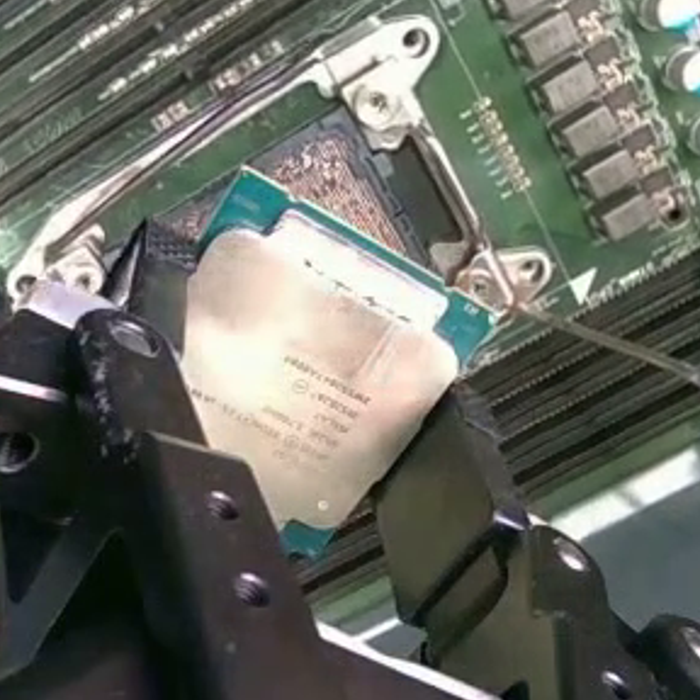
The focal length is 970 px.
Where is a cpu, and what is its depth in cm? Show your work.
Location: (314, 385)
Endpoints: (189, 277), (407, 444)
Span in pixels = √((407 − 189)² + (444 − 277)²) = 275 px
Real span ≈ 4.4 cm
Distance = focal length × real span / span in pixels = 970 × 4.4 / 275 = 15.5 cm
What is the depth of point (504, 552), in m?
0.13
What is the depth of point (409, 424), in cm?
15.1
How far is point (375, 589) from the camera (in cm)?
25.0
